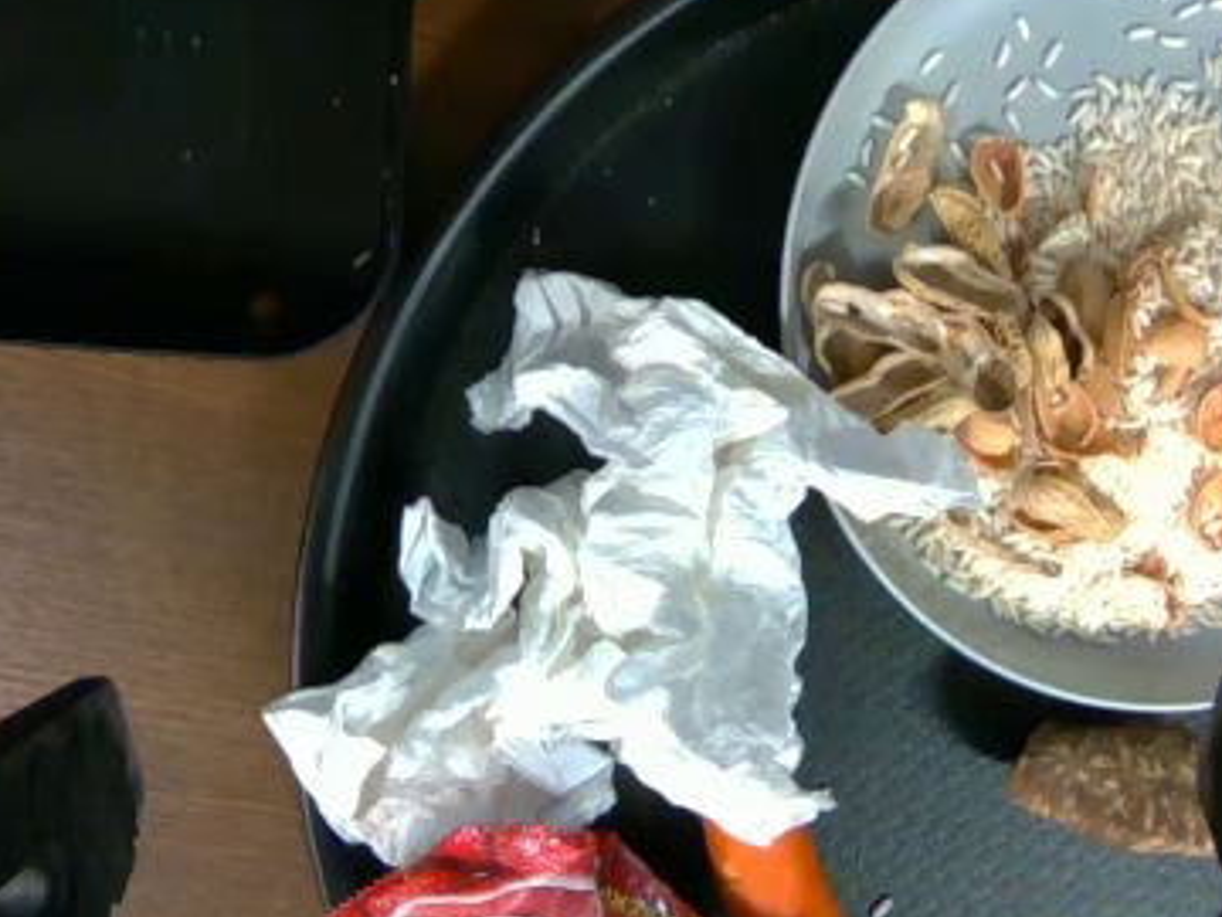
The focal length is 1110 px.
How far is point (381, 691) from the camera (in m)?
0.22
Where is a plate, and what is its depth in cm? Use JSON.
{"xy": [1057, 5], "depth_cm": 25.7}
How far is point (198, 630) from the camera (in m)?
0.25
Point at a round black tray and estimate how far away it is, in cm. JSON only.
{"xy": [633, 178], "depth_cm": 25.3}
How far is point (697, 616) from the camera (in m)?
0.21
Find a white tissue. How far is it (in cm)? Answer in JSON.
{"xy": [602, 643], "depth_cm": 21.6}
